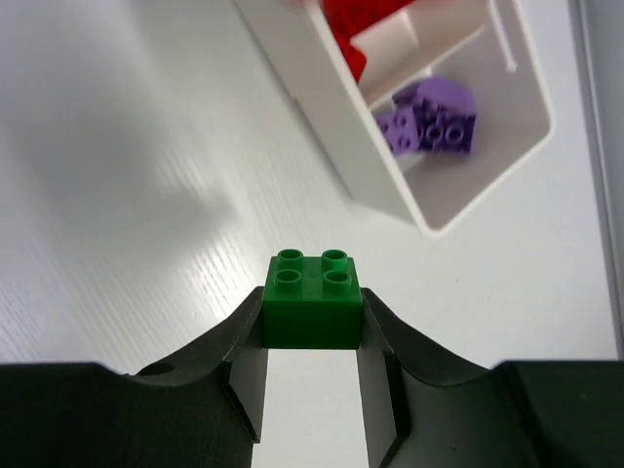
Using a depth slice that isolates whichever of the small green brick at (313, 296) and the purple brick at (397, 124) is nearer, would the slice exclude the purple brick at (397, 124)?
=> yes
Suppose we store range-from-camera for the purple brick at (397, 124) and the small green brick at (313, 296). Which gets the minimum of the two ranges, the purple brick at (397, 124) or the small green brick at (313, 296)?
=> the small green brick
